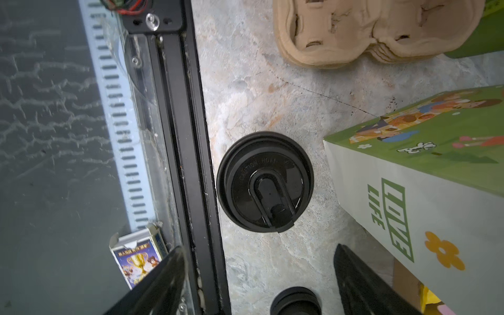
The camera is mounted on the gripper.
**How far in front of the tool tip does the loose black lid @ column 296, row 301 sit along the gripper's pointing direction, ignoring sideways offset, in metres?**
~0.098 metres

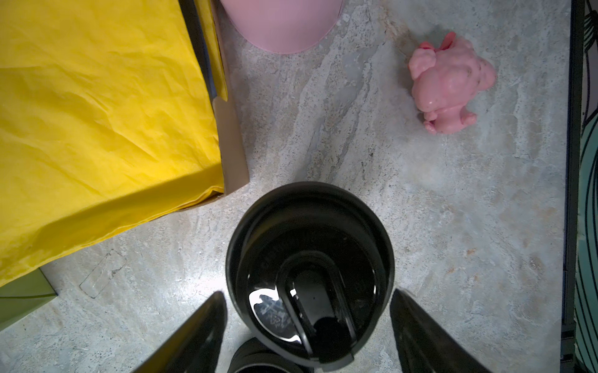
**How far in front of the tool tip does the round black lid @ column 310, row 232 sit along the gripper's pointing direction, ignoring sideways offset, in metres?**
~0.012 metres

